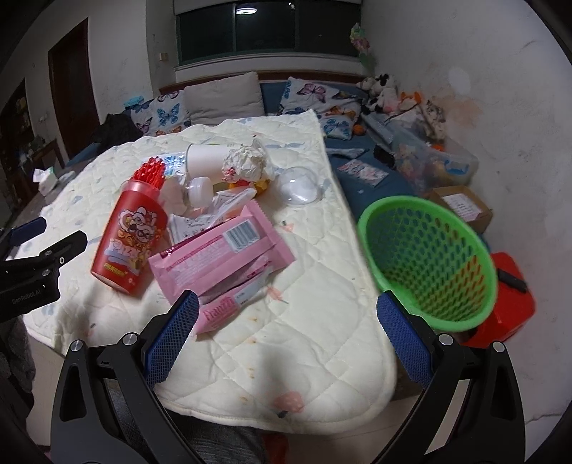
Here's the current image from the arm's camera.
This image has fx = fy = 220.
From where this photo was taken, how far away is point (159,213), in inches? approximately 8.8 inches
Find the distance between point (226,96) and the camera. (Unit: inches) approximately 53.2 inches
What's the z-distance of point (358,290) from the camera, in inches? approximately 8.2 inches
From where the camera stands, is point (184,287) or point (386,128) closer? point (184,287)
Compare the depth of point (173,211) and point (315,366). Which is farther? point (173,211)
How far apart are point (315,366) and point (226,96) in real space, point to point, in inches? approximately 66.4 inches
